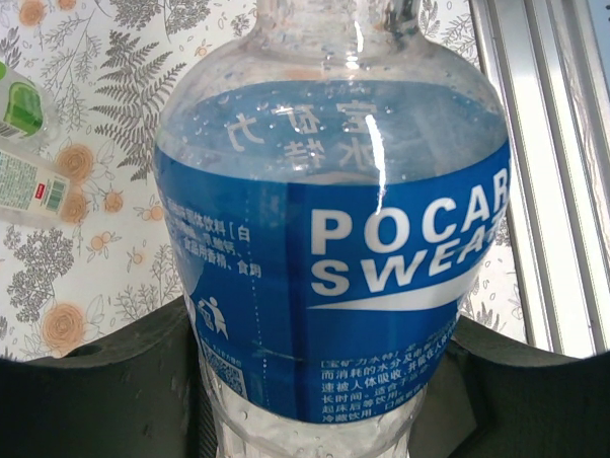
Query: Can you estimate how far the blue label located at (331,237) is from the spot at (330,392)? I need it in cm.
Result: Approx. 2.9 cm
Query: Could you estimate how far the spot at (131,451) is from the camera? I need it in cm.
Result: Approx. 6.4 cm
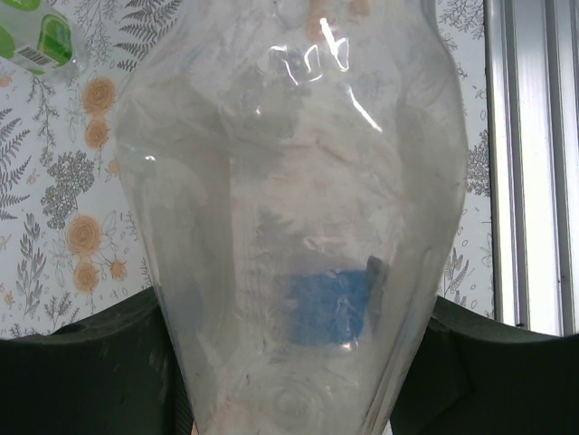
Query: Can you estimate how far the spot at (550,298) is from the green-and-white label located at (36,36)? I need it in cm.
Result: Approx. 48.4 cm
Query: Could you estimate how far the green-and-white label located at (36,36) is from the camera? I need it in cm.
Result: Approx. 31.7 cm
